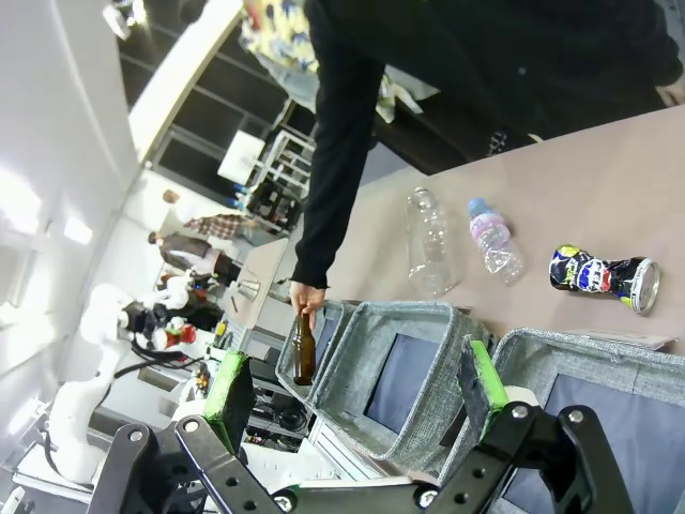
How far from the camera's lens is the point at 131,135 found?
166.40 inches

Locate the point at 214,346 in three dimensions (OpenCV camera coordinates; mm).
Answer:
(-890, 570, 2566)

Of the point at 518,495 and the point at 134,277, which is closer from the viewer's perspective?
the point at 518,495

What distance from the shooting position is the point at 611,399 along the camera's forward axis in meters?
0.315

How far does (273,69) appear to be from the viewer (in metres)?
1.286

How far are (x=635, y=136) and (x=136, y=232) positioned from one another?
5610mm

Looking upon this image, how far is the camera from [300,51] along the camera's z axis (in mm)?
1097

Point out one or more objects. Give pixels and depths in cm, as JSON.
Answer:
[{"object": "dark can", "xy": [599, 276], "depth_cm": 35.2}, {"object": "basket", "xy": [583, 347], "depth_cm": 31.6}]

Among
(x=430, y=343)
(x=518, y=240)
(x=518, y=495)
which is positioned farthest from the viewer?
(x=430, y=343)

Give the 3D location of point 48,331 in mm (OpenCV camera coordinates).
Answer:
(-3294, 753, 3445)

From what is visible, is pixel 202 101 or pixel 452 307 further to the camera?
pixel 202 101

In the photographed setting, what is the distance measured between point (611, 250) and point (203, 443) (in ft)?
1.555

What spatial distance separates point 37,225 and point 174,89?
3106mm

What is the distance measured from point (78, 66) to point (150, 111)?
2729 millimetres

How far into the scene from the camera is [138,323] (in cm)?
92.1

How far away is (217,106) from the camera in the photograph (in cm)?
539.4

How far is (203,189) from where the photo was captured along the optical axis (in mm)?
5403

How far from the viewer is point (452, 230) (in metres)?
0.705
